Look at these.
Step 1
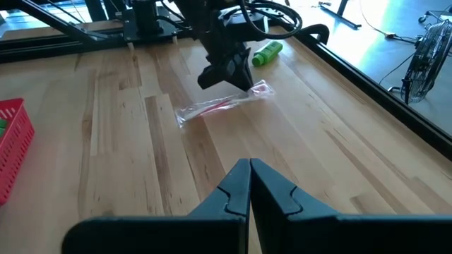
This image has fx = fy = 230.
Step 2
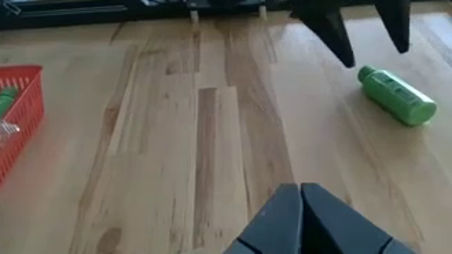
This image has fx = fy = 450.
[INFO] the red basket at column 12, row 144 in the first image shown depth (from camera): 11.6 inches
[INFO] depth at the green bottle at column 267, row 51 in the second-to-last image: 20.1 inches
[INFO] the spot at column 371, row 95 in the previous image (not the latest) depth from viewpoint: 17.2 inches
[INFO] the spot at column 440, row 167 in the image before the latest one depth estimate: 12.9 inches
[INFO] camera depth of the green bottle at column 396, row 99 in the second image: 17.5 inches
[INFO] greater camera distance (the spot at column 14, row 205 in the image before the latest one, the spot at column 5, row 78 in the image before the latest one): the spot at column 5, row 78 in the image before the latest one
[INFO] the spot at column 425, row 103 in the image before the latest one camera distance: 70.9 inches
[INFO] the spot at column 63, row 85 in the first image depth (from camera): 17.4 inches
